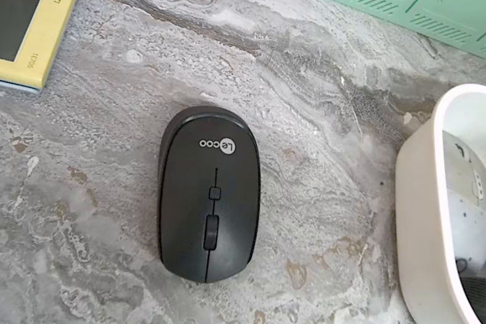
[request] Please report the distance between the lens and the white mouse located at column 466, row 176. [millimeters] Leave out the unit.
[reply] 277
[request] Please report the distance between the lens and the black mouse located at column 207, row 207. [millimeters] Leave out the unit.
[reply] 222
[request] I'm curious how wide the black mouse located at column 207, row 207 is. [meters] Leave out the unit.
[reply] 0.055
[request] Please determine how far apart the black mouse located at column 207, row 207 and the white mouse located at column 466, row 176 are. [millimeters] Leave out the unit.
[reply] 171
